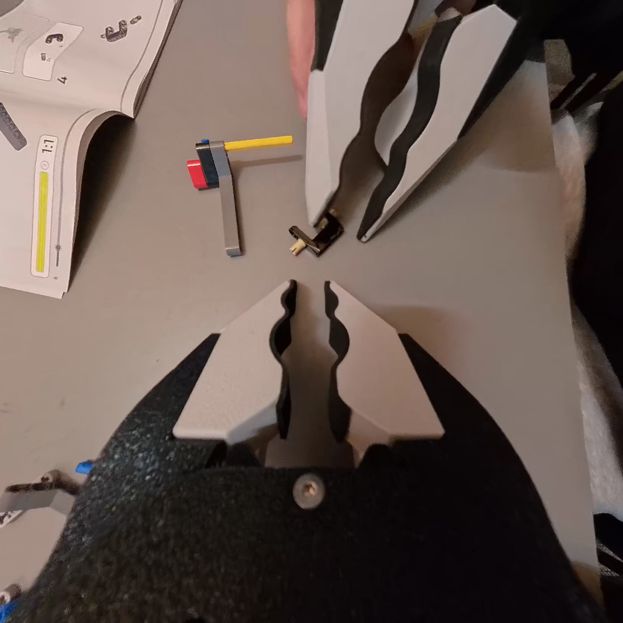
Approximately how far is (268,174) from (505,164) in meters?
0.16

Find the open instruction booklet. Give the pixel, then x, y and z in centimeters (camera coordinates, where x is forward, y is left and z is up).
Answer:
[50, 135], at (14.4, 14.4, 9.7)

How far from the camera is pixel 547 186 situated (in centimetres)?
17.0

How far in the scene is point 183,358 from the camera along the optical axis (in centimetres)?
14.6

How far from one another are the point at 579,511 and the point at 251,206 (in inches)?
9.58

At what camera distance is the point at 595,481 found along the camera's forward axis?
0.671ft

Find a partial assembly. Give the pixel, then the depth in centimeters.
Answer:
(215, 182), 16.2 centimeters

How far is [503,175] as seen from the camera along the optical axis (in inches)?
6.74

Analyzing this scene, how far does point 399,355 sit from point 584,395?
0.761ft

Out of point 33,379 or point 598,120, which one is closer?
point 33,379

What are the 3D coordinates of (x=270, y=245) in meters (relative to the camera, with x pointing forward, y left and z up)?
(0.160, 0.025, 0.040)

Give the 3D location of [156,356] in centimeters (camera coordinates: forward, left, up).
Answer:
(14.6, 8.7, -2.5)

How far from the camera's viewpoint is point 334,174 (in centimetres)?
12.3

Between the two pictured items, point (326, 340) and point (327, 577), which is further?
point (326, 340)

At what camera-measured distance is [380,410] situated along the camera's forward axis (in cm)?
6.9

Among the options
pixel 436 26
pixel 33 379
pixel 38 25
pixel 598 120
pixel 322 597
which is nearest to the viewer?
pixel 322 597

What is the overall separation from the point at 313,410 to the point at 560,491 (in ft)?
0.44

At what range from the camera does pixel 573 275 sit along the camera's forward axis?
0.628ft

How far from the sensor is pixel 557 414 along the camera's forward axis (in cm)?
14.2
